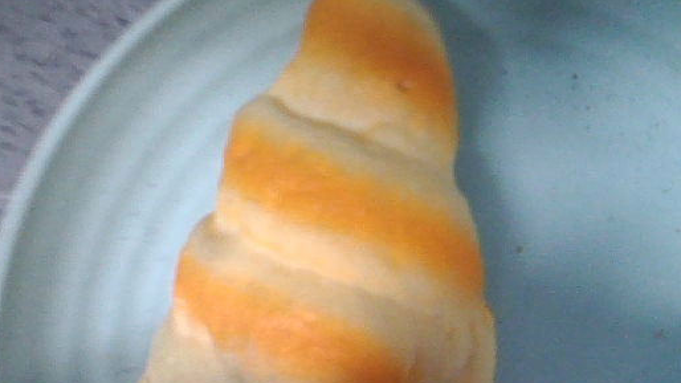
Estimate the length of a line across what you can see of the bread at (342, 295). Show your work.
Real size ≈ 6.2 cm
Edges: (185, 244), (495, 346)
Size in pixels = √((495 − 185)² + (346 − 244)²) = 326 px
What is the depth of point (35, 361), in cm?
13.6
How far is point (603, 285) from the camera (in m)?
0.16
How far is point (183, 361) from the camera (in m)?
0.11
